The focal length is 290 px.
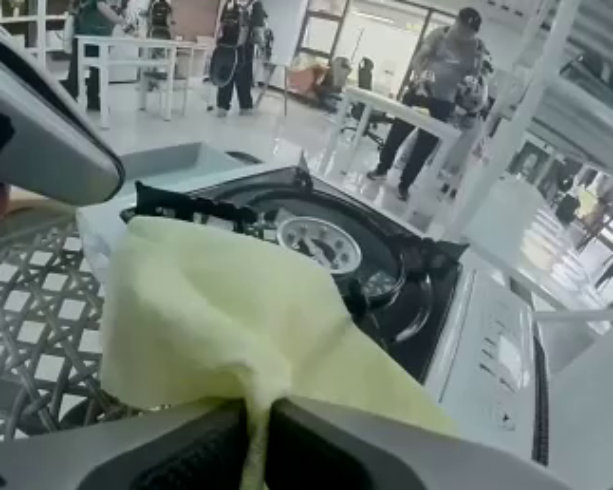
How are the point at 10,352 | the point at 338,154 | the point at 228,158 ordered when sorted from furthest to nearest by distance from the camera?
the point at 338,154 > the point at 228,158 > the point at 10,352

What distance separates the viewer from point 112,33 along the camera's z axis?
1925 millimetres

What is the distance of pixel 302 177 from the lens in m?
0.299

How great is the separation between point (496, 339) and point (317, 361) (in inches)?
6.20

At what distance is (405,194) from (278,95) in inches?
117.54

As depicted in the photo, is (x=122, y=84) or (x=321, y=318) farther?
(x=122, y=84)

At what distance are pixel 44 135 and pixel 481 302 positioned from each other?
297 millimetres

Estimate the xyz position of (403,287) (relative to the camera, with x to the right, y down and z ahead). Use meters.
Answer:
(0.072, 0.031, 0.208)

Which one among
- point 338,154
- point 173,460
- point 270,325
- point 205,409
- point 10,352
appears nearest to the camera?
point 173,460

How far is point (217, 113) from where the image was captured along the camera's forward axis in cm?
318.1

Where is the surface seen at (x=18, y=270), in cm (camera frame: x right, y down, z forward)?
(-28.0, 2.3, 19.5)

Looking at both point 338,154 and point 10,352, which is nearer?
point 10,352

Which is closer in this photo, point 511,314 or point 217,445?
point 217,445

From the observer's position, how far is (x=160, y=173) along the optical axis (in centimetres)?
39.2

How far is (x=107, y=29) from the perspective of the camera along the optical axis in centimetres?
187.0

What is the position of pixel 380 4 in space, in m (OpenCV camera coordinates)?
(1.342, -3.954, 3.955)

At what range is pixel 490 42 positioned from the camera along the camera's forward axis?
3.447m

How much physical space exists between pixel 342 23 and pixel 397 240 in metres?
5.499

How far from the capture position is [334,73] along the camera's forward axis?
432.6 cm

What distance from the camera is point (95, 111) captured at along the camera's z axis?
230.0 cm

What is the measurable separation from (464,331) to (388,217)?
0.475 feet

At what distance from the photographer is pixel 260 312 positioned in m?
0.116

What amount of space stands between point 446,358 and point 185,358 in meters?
0.153
